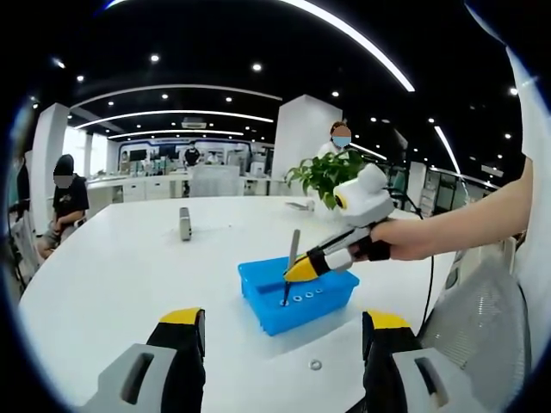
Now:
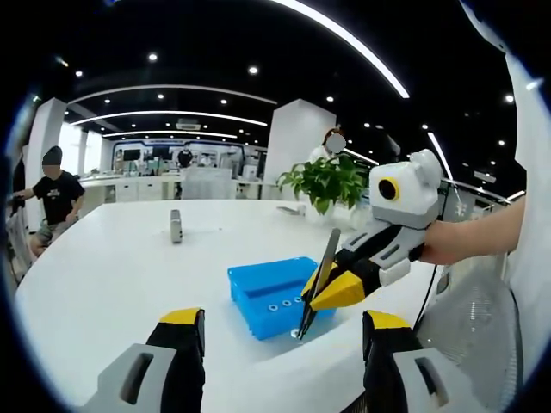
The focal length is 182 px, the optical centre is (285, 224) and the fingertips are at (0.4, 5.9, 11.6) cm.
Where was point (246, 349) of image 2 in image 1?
[257, 345]
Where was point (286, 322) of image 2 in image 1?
[297, 317]
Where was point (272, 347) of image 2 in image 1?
[283, 342]
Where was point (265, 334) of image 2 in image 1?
[276, 329]
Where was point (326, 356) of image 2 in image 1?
[339, 351]
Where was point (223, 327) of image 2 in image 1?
[233, 323]
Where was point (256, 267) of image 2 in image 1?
[267, 262]
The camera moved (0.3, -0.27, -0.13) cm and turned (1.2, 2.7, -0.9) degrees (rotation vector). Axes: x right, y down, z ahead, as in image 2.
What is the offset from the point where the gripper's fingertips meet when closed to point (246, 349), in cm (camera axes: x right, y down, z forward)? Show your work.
Match in image 1: (257, 345)
Lens distortion: too large to triangulate
Estimated depth: about 18.9 cm
Right of the camera: about -5.0 cm
Down from the camera: about 16.1 cm
Offset = (right, down, depth) - fingertips = (-5.0, 16.1, 18.9) - (0.4, 5.9, 11.6) = (-5.4, 10.2, 7.3) cm
Between the fingers? no
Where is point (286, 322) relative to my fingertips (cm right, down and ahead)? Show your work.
Match in image 1: (297, 317)
Lens distortion: small
With the camera's turn undone = (297, 317) rotated by (-1.2, -2.7, 0.9) degrees = (287, 322)
Parallax in x = 287 - 286 = 1 px, too small to triangulate
Estimated depth: about 21.7 cm
Right of the camera: about 0.1 cm
Down from the camera: about 13.1 cm
Offset = (right, down, depth) - fingertips = (0.1, 13.1, 21.7) - (0.4, 5.9, 11.6) = (-0.3, 7.2, 10.1) cm
Between the fingers? no
